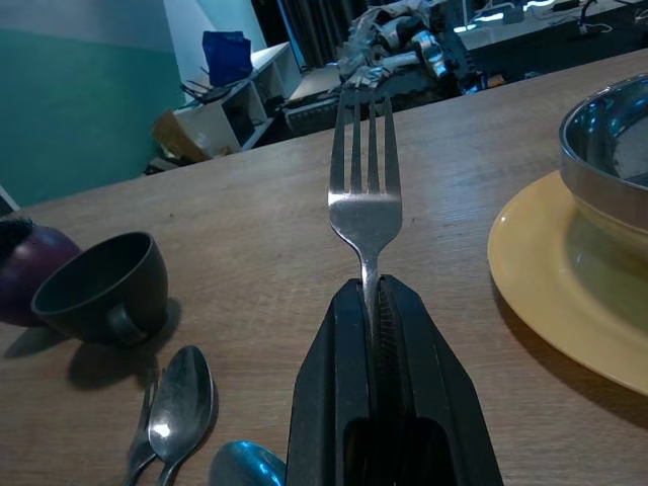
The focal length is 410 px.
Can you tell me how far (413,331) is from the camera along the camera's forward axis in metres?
0.078

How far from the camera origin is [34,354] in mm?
334

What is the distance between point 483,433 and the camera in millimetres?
68

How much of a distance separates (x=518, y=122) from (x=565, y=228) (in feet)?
0.665

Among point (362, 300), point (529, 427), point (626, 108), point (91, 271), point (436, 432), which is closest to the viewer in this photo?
point (436, 432)

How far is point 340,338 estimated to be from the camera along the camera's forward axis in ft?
0.262

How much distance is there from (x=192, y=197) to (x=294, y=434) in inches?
19.34

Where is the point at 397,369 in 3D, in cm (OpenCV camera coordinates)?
(1.2, 2.2, 7.1)

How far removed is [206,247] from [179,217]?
0.110m

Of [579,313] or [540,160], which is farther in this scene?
[540,160]

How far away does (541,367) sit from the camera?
190mm

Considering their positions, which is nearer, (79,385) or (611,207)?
(611,207)

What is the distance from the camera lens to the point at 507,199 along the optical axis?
30.5 centimetres

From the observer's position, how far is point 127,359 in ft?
0.957

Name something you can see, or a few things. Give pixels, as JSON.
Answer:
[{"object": "dark cup", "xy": [100, 289]}, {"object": "fork", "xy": [365, 192]}]

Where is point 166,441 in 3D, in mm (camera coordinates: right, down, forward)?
(-82, 106, 215)

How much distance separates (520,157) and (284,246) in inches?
8.49

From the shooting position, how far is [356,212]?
129mm
